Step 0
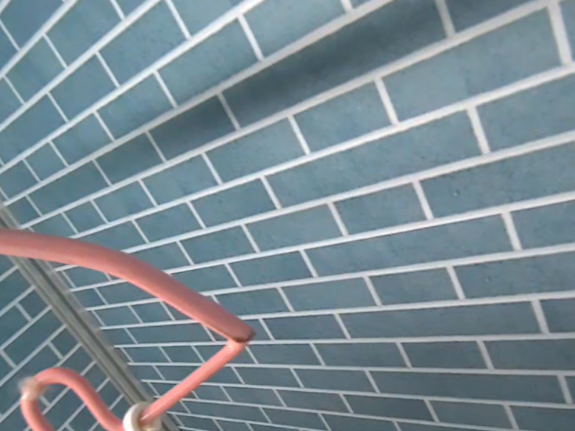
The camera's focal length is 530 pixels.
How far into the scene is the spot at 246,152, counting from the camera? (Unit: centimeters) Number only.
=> 51.8
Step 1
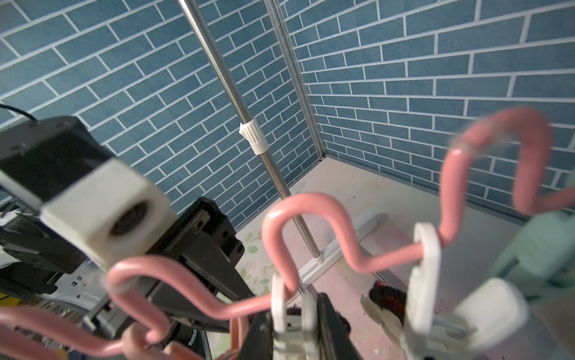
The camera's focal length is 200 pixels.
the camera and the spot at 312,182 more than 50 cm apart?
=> Yes.
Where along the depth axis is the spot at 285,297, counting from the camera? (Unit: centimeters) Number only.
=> 8.6
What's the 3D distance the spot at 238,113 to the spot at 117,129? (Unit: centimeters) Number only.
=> 47.6
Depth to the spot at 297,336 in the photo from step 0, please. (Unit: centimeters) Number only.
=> 63.2
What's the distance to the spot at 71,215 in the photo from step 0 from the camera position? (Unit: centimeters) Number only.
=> 76.7
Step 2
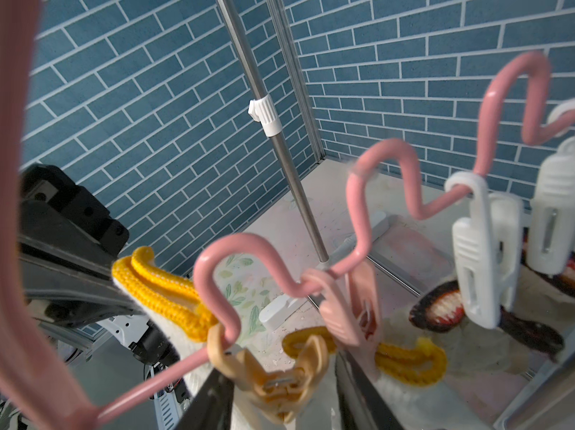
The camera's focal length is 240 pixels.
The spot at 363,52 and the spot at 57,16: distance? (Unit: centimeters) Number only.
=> 67.0
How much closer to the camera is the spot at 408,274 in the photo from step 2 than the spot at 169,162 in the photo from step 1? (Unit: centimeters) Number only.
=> 12.9
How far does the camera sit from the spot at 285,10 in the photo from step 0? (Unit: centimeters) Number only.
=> 42.2
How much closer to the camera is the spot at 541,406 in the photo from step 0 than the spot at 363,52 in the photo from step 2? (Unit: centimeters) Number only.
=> 14.3
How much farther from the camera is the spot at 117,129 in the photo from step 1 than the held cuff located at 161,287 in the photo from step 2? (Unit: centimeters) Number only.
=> 45.7
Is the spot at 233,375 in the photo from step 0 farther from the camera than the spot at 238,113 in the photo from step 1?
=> Yes.
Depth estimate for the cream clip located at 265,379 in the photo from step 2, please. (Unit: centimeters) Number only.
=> 8.0
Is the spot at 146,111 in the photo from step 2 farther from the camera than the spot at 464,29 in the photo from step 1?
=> Yes.
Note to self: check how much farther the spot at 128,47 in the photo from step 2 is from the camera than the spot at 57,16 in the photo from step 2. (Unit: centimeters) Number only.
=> 8.0
